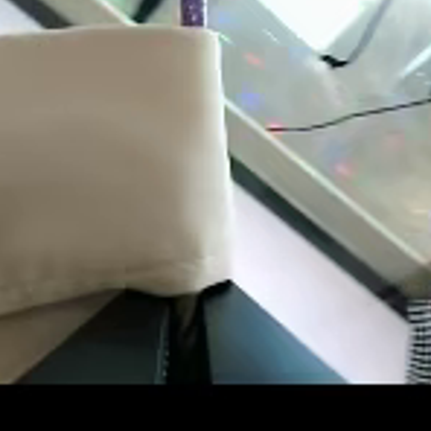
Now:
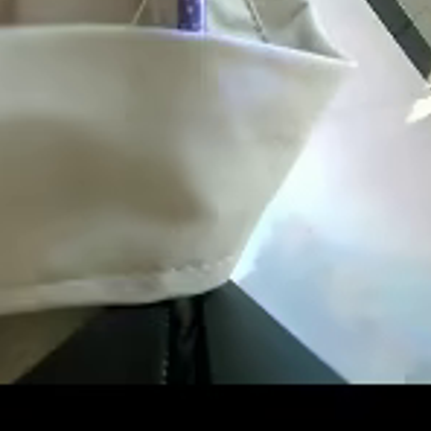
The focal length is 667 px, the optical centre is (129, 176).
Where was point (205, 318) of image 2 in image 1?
on the gripper
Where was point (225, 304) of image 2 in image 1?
on the gripper
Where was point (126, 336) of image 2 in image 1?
on the gripper
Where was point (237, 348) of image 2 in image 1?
on the gripper
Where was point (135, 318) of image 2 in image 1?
on the gripper
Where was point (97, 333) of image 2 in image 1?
on the gripper
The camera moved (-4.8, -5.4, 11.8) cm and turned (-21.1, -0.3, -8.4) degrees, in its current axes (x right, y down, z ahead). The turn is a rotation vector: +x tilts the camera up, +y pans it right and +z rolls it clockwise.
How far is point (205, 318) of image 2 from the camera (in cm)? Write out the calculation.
In image 1: it moves with the camera, so can't triangulate
Depth ~ 13.2 cm
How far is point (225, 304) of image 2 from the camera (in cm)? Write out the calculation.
In image 1: it moves with the camera, so can't triangulate
Depth ~ 13.5 cm
